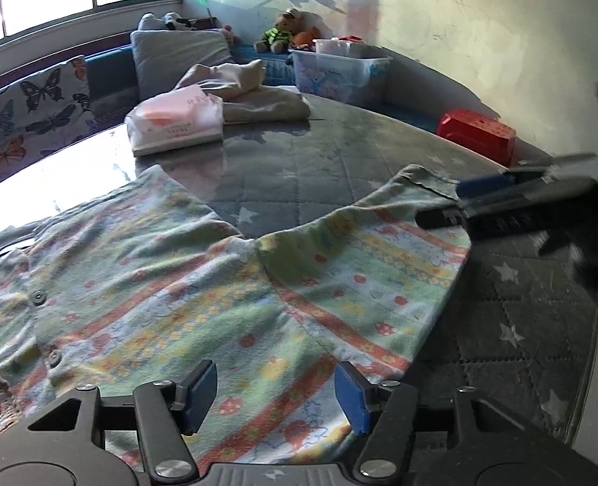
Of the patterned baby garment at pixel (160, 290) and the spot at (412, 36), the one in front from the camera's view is the patterned baby garment at pixel (160, 290).
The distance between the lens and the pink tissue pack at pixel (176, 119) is 406mm.
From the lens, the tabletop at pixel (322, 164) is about 390mm away.
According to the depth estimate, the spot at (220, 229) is 271mm from the camera.
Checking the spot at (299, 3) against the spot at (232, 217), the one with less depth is the spot at (232, 217).
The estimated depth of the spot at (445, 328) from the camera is 215mm.
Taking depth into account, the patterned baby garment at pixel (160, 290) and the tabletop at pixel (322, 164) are 236mm apart.
